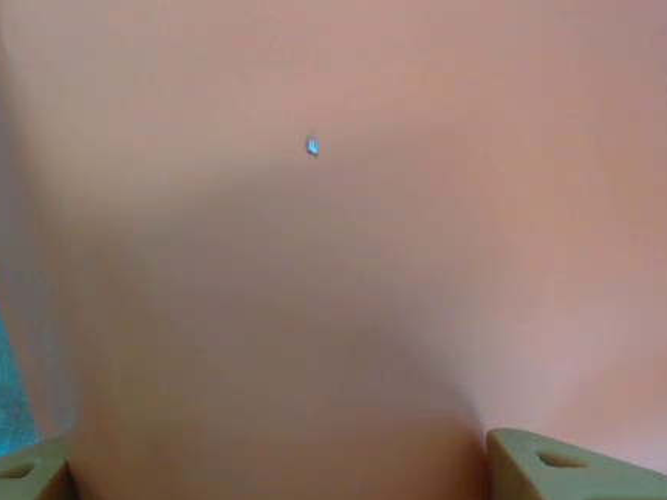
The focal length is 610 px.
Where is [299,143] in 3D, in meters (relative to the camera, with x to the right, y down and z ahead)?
(-0.005, -0.017, 0.094)

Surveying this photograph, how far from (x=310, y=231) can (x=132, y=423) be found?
0.04 metres

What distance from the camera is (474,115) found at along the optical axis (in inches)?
4.44

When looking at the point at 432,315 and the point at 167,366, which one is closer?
the point at 167,366

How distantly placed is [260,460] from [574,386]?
6.7 centimetres

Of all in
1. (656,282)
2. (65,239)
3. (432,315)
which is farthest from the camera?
(656,282)

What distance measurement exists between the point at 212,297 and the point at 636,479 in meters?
0.06

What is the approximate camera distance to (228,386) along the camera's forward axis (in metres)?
0.08

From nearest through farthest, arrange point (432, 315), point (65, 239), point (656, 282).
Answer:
1. point (65, 239)
2. point (432, 315)
3. point (656, 282)

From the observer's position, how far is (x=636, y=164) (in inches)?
5.17

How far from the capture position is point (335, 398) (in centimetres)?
9.0

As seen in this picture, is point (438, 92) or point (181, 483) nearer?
point (181, 483)

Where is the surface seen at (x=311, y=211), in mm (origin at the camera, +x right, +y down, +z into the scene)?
(-3, -6, 93)

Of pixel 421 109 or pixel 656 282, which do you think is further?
pixel 656 282

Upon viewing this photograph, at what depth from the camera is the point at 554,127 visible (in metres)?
0.12

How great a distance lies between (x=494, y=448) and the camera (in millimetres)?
88

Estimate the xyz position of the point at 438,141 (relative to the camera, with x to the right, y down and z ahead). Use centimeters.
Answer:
(1.8, -1.9, 10.8)

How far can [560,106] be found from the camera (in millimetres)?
123

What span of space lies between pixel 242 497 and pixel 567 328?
7.2cm

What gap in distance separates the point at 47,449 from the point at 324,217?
53mm

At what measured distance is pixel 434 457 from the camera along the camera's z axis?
0.10 meters

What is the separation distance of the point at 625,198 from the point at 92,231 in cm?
10.6

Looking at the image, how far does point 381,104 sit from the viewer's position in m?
0.10
